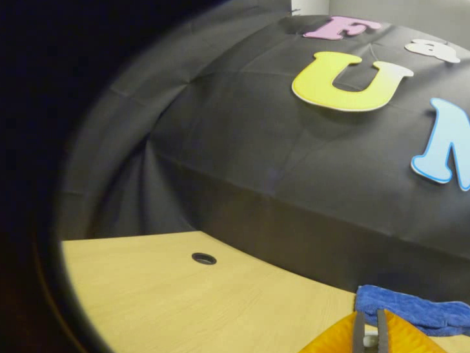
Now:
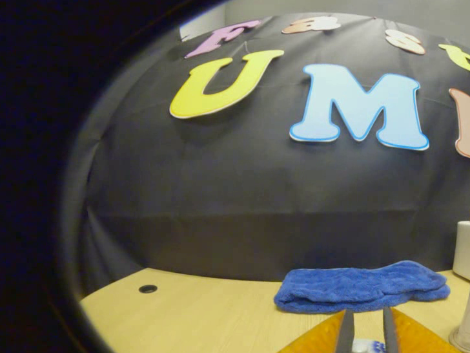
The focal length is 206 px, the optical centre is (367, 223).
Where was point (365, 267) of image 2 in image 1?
[425, 299]
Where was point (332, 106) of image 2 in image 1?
[450, 150]
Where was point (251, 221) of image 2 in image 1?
[347, 229]
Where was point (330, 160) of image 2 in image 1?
[436, 198]
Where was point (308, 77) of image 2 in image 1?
[433, 110]
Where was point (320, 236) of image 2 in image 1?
[402, 262]
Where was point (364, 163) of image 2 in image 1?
[460, 210]
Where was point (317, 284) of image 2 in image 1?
[394, 304]
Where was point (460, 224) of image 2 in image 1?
out of view
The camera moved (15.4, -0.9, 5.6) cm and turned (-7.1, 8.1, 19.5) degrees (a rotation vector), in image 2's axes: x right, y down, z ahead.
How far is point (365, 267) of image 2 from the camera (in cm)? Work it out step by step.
Same point in image 1: (425, 299)
Lens distortion: too large to triangulate
Depth: about 52.5 cm
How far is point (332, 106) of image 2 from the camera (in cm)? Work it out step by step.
Same point in image 1: (450, 150)
Lens distortion: too large to triangulate
Depth: about 45.8 cm
